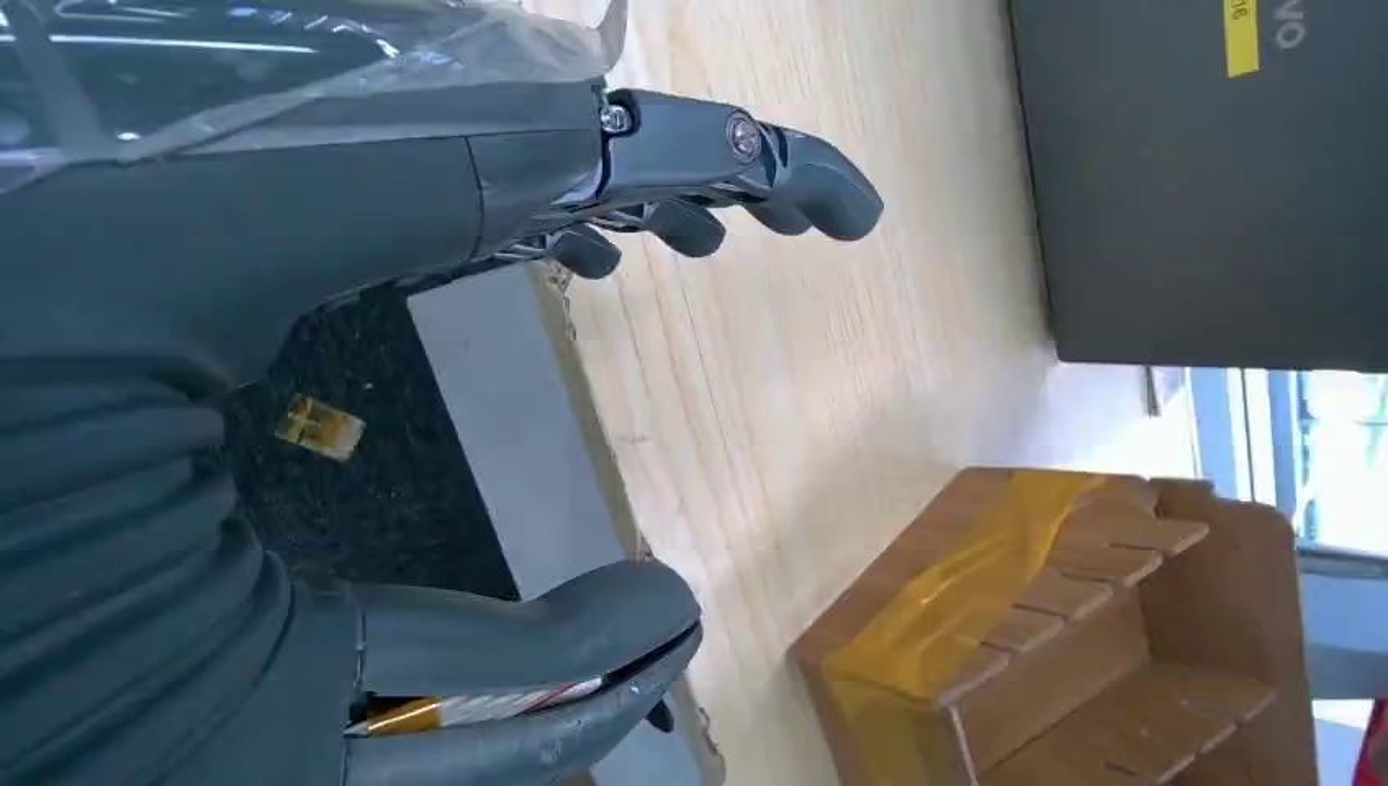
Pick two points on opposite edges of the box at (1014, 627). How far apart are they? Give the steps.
Actual span ≈ 20.6 cm
Edge pixels: (811, 627), (1300, 627)
Span in the image = 1300 - 811 = 489 px
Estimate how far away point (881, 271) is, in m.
0.323
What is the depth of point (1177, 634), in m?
0.328
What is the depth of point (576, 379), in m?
0.227
